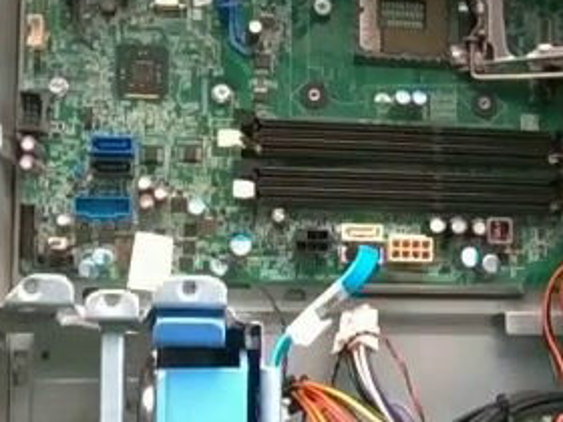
* **point (177,187) ↔ point (246,151) distance (inches):** 1.3
* **range to the disk at (200,412) (inches):** 7.3
* **sensor-to-point (177,187) distance (inches):** 13.3
